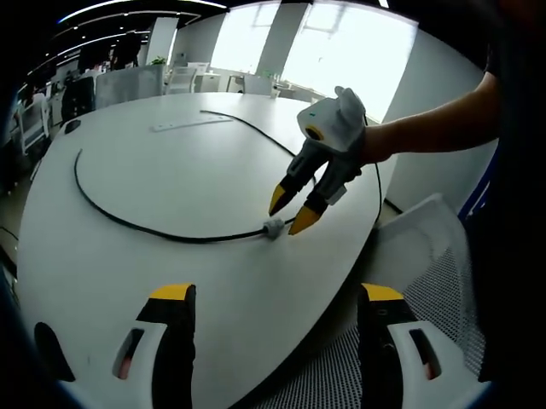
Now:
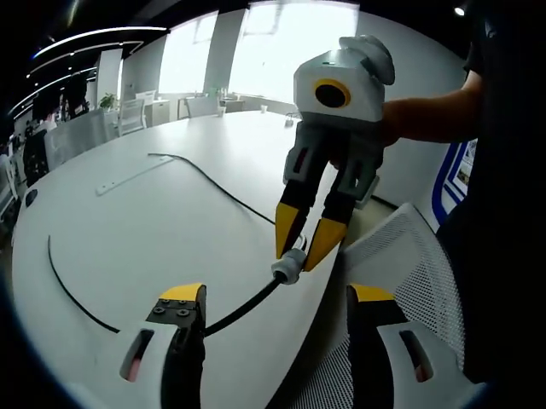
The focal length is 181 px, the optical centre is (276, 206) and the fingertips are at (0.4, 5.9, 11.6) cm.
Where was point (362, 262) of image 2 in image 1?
[393, 238]
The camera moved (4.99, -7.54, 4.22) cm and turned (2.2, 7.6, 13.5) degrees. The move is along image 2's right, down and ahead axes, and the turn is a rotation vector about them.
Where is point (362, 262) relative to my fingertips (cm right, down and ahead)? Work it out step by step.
Match in image 1: (393, 238)
Lens distortion: too large to triangulate
Estimated depth ≈ 29.1 cm
Right of the camera ≈ 15.6 cm
Down from the camera ≈ 10.1 cm
From the fingertips = (right, down, depth) − fingertips = (15.6, 10.1, 29.1) − (0.4, 5.9, 11.6) = (15.2, 4.2, 17.5) cm
Between the fingers? no
